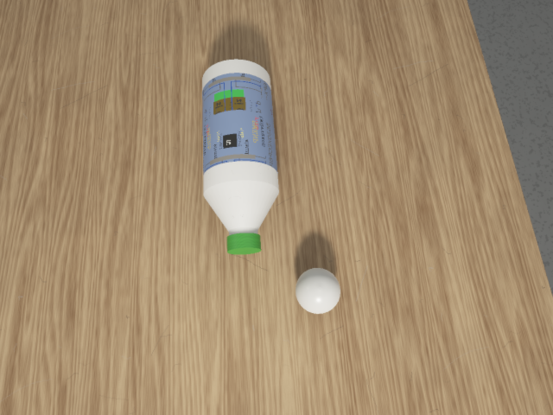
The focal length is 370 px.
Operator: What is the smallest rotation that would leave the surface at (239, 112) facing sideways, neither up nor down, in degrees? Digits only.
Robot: 83
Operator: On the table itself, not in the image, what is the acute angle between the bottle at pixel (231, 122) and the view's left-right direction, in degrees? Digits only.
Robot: 86
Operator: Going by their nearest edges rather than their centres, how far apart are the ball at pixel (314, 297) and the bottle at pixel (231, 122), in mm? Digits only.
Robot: 42
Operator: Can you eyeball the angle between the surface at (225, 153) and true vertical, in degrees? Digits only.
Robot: 73
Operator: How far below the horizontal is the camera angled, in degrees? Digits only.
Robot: 72
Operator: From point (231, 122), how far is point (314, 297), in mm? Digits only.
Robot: 168
